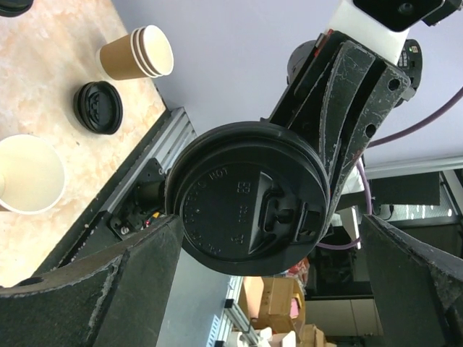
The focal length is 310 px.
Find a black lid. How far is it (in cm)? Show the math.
Position in the image: (96, 101)
Edges: (95, 82), (100, 133)
Size in pixels = sqrt((100 - 95)^2 + (133 - 82)^2) = 51 px
Real size: about 8.7 cm
Depth = focal length * real size / size in pixels = 310 * 8.7 / 51 = 52.9 cm
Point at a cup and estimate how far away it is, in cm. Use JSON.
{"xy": [11, 175], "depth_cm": 40.0}
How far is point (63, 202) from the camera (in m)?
0.48
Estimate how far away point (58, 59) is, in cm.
50.0
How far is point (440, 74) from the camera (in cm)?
71.4
